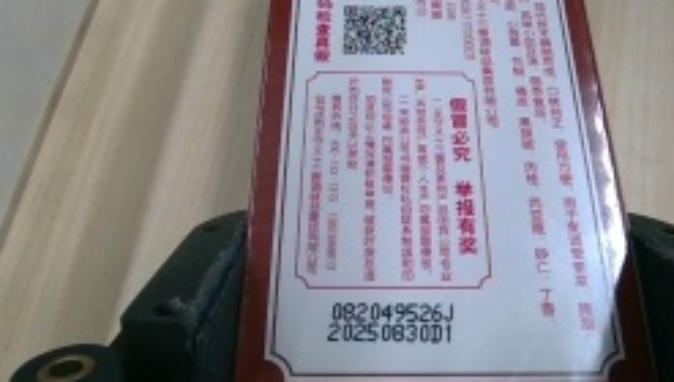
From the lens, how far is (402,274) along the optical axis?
76 millimetres

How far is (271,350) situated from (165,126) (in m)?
0.10

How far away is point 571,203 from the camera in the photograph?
79mm

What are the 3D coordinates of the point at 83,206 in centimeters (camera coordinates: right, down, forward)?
(-6.1, 0.4, 14.7)

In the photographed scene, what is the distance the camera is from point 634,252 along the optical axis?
76 millimetres

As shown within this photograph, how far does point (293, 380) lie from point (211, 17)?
0.13m

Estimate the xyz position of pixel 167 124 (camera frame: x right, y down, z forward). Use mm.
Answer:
(-43, -17, 156)

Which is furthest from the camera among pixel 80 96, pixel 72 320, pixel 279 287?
pixel 80 96

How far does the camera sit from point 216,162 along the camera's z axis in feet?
0.49

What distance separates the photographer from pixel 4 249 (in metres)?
0.14

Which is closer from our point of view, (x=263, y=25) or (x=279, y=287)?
(x=279, y=287)

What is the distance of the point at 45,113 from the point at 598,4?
15.4 cm

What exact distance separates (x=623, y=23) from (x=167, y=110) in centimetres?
12.9

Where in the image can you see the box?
(437,145)

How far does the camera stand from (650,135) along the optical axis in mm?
151

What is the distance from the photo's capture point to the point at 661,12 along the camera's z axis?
0.551 ft

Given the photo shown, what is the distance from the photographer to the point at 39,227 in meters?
0.14
